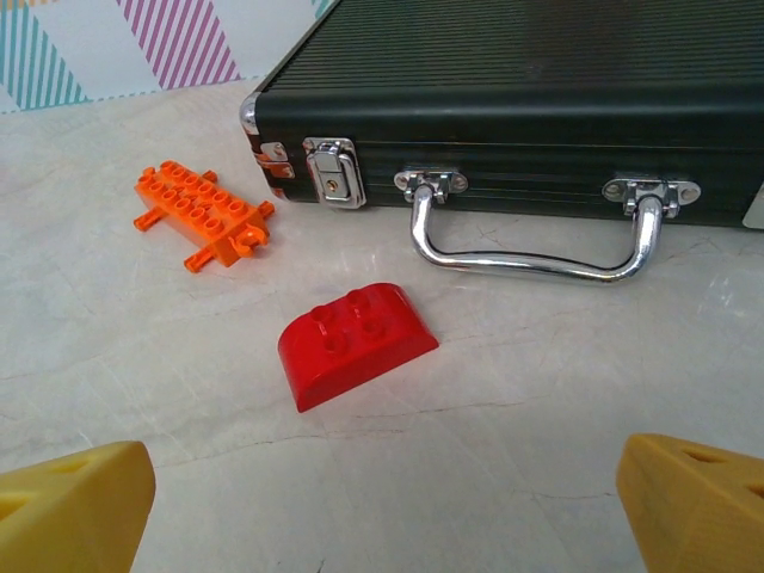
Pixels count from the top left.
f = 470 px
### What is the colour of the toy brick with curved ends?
Red

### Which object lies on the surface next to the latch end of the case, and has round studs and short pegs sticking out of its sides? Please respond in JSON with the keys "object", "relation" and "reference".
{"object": "orange toy vehicle base", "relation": "next to", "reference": "case"}

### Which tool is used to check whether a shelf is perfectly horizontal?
A spirit level

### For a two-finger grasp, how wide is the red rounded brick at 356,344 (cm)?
about 3.6 centimeters

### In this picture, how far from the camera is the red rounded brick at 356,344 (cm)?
about 18.5 centimeters

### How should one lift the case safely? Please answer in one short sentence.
Make sure the latches are fastened, then lift it by its handle.

